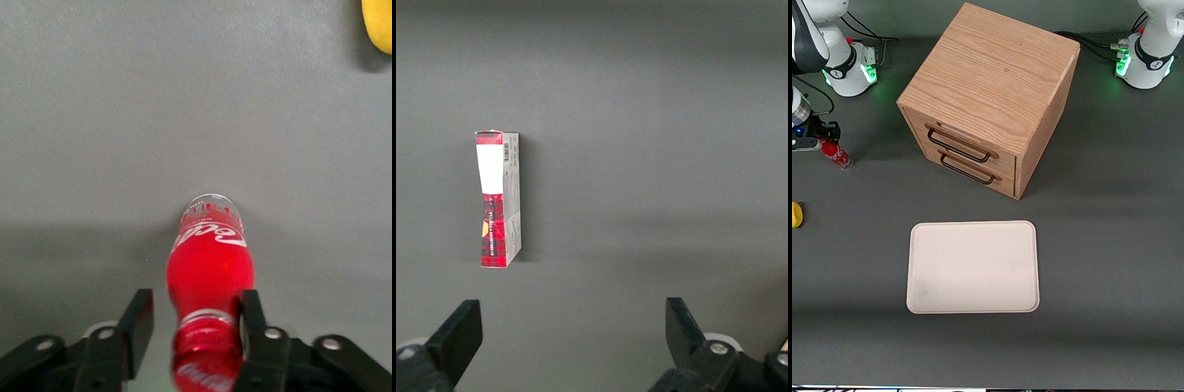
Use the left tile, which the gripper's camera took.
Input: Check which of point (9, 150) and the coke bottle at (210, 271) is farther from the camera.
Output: I think point (9, 150).
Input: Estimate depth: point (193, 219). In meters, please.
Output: I'd estimate 0.217 m.
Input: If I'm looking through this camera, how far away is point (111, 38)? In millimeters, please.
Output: Depth: 261 mm.
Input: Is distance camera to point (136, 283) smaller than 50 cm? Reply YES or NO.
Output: YES
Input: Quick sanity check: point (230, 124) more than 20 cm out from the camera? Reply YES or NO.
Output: YES
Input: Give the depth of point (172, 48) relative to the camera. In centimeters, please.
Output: Approximately 26.3 cm.
